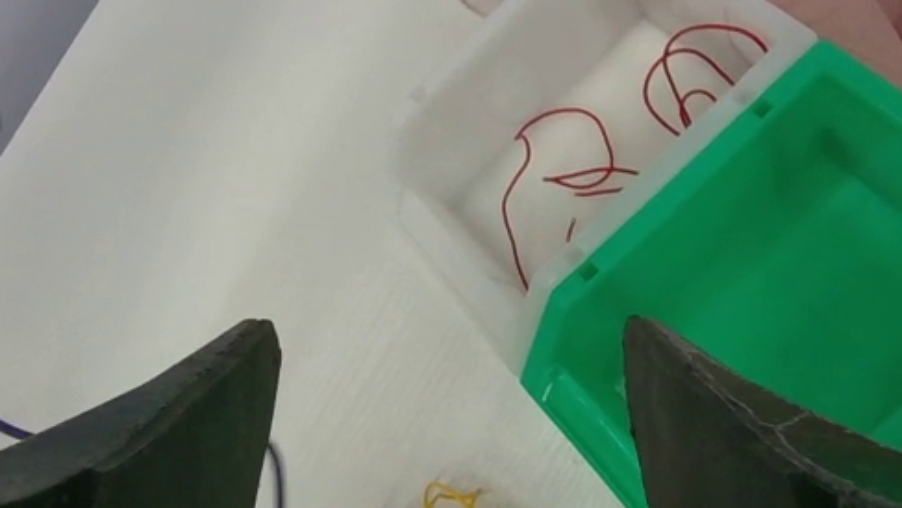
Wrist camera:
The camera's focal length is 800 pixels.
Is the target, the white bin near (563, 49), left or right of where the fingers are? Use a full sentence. In this image, the white bin near (563, 49) sits on the gripper's right.
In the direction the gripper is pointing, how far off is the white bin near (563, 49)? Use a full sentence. The white bin near (563, 49) lies ahead of the gripper tips, along the gripper axis, by 24.7 cm.
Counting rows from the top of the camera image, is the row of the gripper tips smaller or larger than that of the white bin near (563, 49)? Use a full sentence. The row number is larger for the gripper tips.
